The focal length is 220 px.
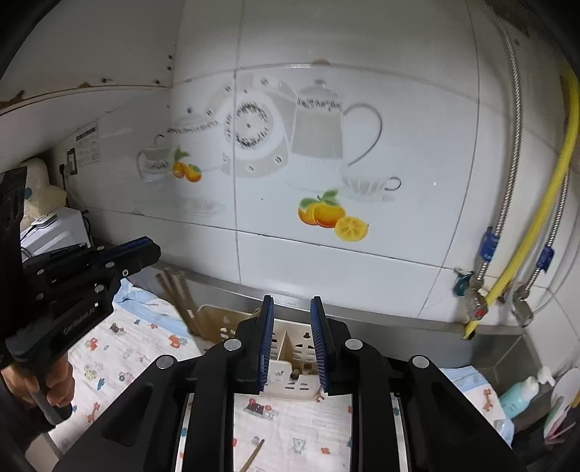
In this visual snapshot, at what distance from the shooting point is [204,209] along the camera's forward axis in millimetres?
354

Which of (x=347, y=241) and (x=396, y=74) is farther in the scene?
(x=347, y=241)

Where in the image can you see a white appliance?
(54, 232)

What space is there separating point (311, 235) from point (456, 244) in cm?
22.3

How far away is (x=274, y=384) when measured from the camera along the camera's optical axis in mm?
286

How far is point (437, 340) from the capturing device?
0.322 m

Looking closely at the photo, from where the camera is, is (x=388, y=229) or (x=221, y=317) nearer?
(x=388, y=229)

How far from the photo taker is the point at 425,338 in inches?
12.86

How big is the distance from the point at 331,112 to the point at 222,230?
0.819 feet

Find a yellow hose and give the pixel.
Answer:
[536, 217]

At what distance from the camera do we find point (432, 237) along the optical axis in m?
0.270

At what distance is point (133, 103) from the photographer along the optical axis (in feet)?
0.931

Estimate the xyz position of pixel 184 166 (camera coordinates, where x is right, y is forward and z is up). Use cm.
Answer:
(-17.5, 32.4, 13.3)

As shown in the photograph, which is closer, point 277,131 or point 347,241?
point 277,131

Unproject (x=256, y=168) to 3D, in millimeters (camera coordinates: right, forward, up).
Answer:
(-47, 297, 110)

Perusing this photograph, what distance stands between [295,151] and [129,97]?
0.366m

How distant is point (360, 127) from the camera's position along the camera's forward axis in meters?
0.235

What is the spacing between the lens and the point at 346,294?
356 millimetres

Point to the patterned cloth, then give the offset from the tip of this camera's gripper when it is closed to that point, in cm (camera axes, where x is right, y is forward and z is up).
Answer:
[137,348], offset (-32.3, 22.7, -17.9)

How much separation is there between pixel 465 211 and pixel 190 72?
0.455m
